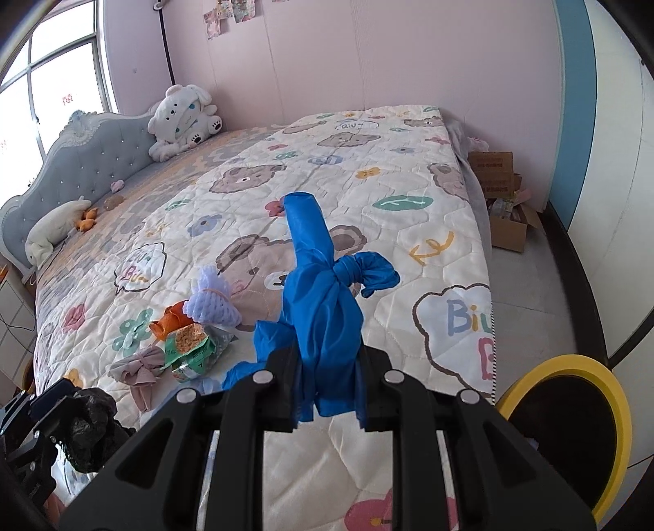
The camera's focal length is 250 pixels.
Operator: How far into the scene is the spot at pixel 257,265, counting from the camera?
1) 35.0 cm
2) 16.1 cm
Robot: 1)
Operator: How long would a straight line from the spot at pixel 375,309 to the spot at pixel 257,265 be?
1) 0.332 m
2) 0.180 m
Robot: 2)
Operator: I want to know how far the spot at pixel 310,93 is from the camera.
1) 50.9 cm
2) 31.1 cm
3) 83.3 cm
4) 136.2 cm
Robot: 4)
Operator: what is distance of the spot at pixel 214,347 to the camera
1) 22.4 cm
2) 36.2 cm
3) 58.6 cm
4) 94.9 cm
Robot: 1)
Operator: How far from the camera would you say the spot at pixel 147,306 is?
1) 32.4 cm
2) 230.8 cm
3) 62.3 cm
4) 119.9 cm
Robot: 1)
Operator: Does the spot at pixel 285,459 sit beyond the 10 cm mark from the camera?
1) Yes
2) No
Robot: 1)
